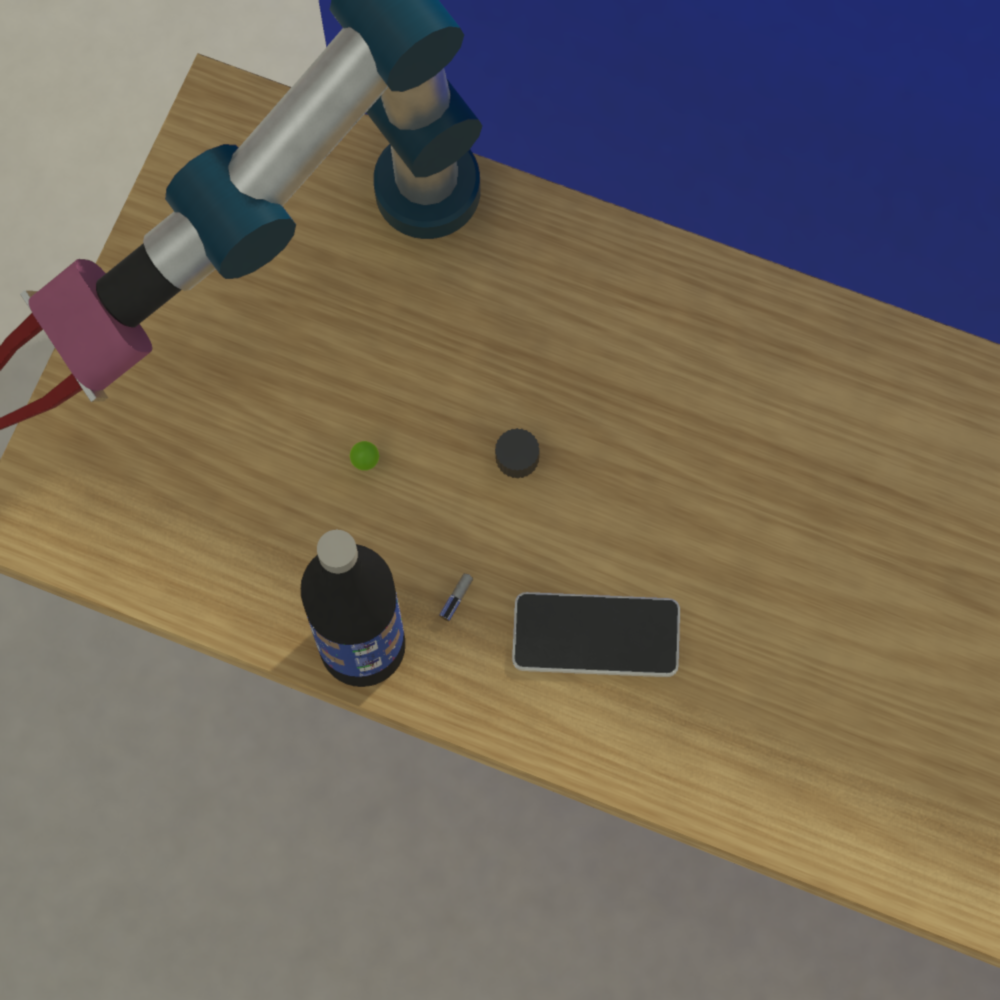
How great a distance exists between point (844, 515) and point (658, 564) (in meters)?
0.17

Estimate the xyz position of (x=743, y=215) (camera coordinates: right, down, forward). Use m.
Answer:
(0.275, -0.322, 2.854)

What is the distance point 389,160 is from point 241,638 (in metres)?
0.46

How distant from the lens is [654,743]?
7.165ft

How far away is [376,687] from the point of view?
2202mm

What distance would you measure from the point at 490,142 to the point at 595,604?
89.1 cm

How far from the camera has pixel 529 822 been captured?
3.12 meters

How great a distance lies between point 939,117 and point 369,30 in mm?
721

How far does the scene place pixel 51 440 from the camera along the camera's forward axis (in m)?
2.27

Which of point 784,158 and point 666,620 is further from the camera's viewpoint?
point 784,158

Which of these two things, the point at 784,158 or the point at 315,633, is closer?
the point at 315,633

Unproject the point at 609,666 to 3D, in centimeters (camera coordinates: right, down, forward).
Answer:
(9.5, 14.5, 219.6)

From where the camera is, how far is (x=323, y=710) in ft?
10.38

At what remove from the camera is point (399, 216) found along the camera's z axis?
229.9cm

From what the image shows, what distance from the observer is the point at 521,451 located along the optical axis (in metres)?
2.24

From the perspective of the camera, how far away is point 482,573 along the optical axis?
2.23m

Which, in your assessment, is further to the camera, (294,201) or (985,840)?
(294,201)
